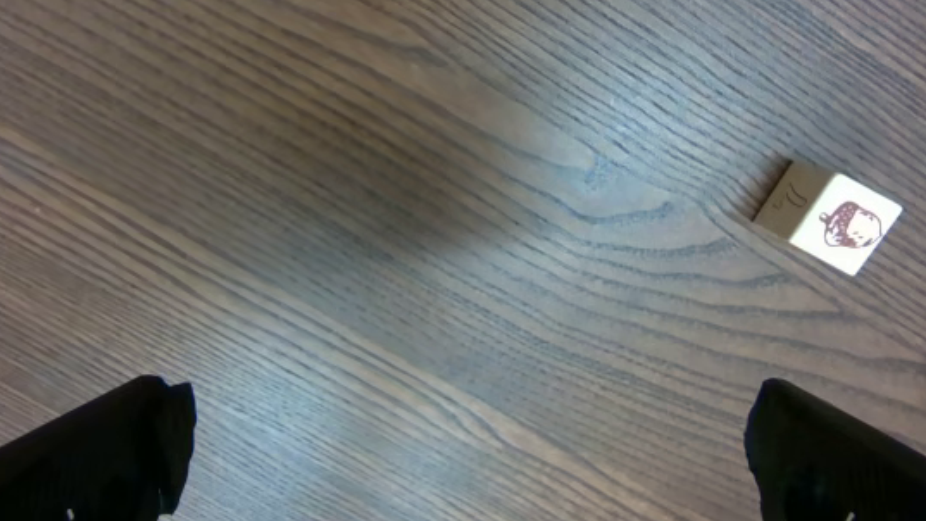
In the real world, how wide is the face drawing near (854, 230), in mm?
20

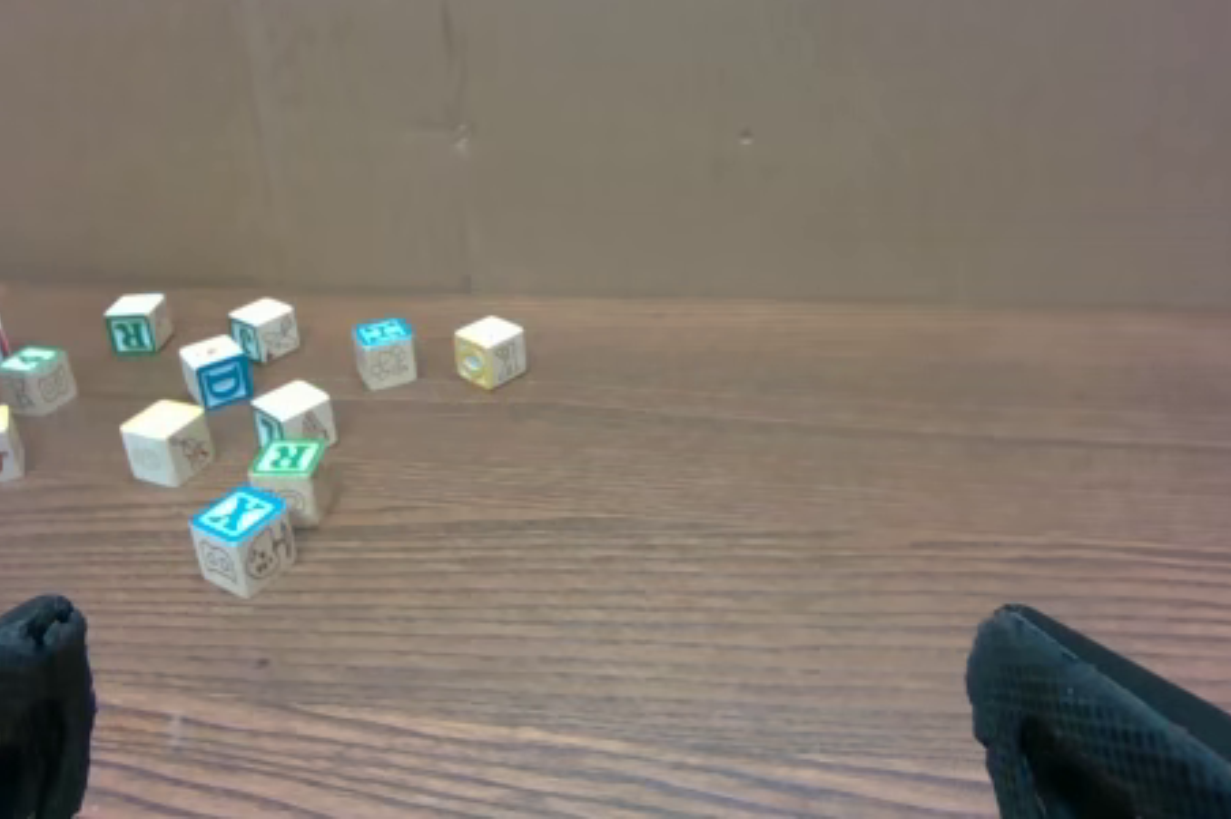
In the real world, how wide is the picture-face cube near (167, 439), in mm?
40

